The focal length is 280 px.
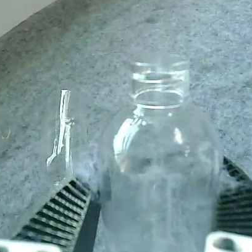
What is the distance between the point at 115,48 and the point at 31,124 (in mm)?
150

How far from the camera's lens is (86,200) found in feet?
0.34

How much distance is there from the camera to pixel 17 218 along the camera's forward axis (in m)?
0.24

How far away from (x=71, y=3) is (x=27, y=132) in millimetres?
282

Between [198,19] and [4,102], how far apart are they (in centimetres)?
27.3

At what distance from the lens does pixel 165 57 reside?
334 mm

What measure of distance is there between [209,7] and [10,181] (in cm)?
33.4

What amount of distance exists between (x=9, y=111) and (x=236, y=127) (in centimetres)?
25.1

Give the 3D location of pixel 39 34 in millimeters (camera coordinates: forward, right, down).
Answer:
(432, -136, -143)

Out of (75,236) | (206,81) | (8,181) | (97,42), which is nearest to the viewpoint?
(75,236)

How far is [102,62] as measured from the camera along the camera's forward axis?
355 mm

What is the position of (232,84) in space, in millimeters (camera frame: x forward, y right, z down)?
(286, 108, -42)

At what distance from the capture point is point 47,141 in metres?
0.29

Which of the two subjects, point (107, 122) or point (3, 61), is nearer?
point (107, 122)

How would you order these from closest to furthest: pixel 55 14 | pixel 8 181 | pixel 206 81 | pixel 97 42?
pixel 8 181
pixel 206 81
pixel 97 42
pixel 55 14

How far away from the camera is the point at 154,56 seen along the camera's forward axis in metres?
0.34

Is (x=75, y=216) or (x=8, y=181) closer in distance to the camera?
(x=75, y=216)

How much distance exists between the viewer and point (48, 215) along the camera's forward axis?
95 mm

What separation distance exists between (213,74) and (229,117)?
0.06m

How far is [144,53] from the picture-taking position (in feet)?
1.14

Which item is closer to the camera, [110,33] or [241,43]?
[241,43]

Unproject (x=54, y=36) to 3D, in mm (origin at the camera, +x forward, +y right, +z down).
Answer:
(422, -109, -137)

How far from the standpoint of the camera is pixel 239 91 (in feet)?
0.91
